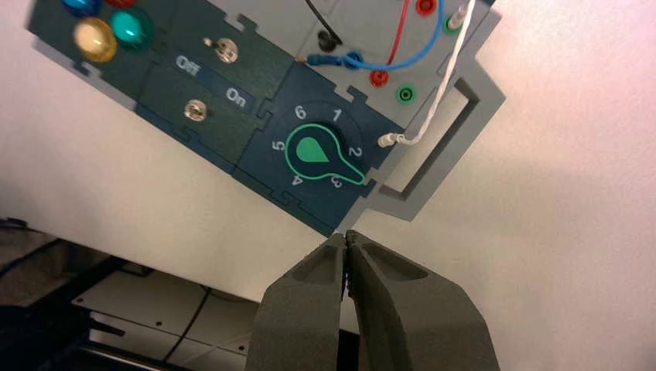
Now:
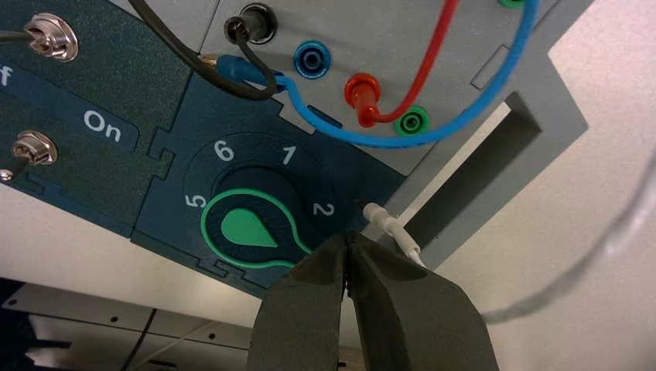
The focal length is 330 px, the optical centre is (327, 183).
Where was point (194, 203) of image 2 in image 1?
[277, 147]
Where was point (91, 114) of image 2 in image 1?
[231, 90]
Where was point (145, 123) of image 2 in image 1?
[260, 95]
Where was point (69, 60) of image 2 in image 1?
[231, 62]
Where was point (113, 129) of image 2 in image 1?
[241, 99]
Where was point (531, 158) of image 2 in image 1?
[477, 117]
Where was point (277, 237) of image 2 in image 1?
[329, 156]
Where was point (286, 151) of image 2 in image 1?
[335, 112]
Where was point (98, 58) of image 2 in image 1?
[244, 60]
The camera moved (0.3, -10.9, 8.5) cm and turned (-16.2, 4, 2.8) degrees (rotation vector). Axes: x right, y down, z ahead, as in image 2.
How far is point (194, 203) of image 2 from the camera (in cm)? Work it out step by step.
In image 1: (277, 147)
Lens distortion: small
Corrected for the turn = (277, 147) rotated by (16.2, -4, -2.8) degrees = (244, 49)
Parallax in y = 49 - 203 = -154 px
Pixels from centre = 49 - 183 = -134 px
Depth = (focal length · move down - pixels from centre · move ahead) / parallax = (330 · (-10.9) - (-134) · 8.5) / (-154) = (-3597 - (-1139)) / (-154) = -2458 / (-154) = 16.0 cm
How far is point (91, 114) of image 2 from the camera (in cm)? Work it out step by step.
In image 1: (231, 90)
Lens distortion: small
Corrected for the turn = (231, 90) rotated by (16.2, -4, -2.8) degrees = (183, -20)
Parallax in y = -20 - 114 = -134 px
Pixels from centre = -20 - 183 = -203 px
Depth = (focal length · move down - pixels from centre · move ahead) / parallax = (330 · (-10.9) - (-203) · 8.5) / (-134) = (-3597 - (-1725.5)) / (-134) = -1871.5 / (-134) = 14.0 cm
